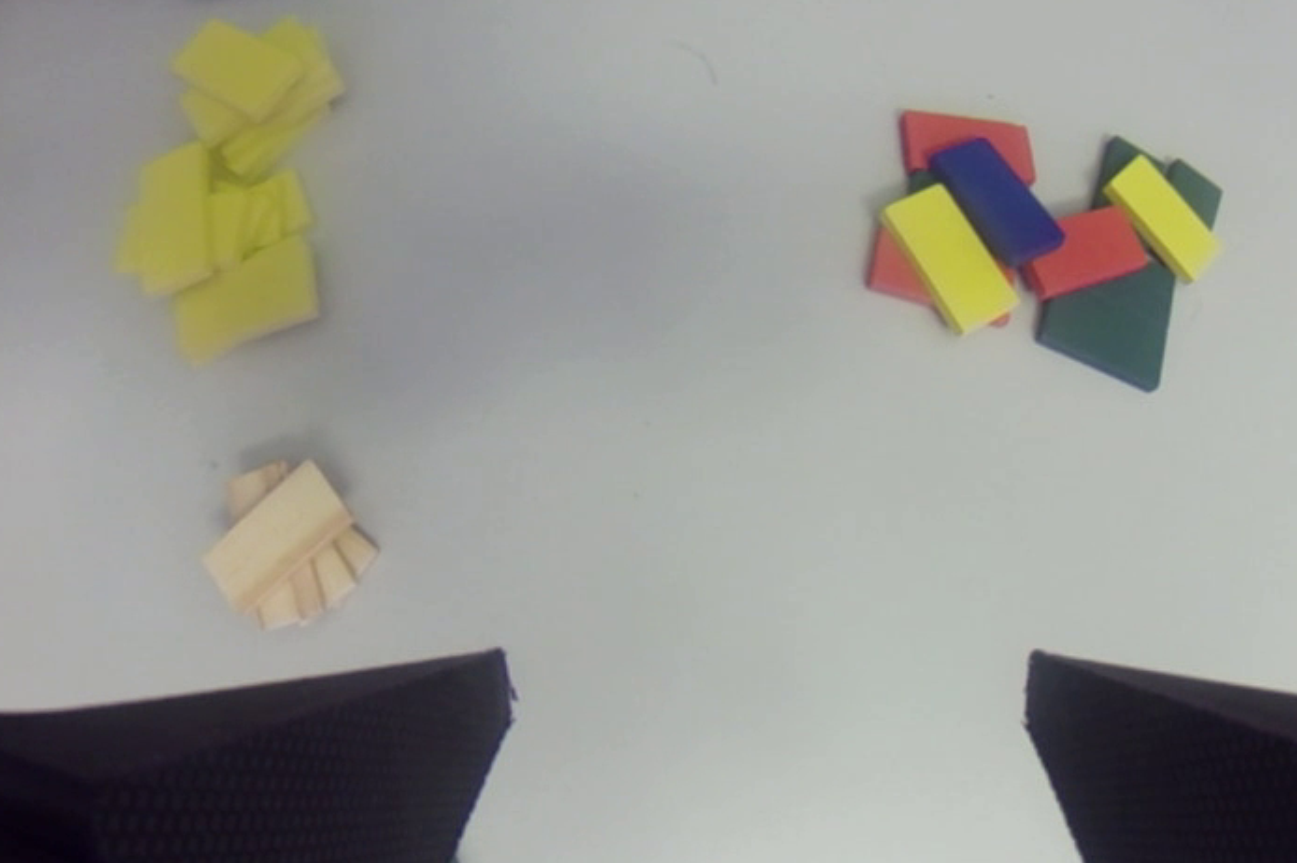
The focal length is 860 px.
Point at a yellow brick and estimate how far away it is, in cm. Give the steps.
Location: (972, 294)
Opposite edges: (909, 197), (991, 320)
Size in the image = sqrt((991 - 909)^2 + (320 - 197)^2) = 148 px
Real size ≈ 4.2 cm
Depth = focal length * real size / size in the image = 860 * 4.2 / 148 = 24.4 cm
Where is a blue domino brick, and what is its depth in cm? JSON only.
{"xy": [1013, 223], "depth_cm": 23.2}
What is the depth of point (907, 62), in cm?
25.8
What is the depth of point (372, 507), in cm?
20.4
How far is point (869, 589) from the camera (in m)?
0.222
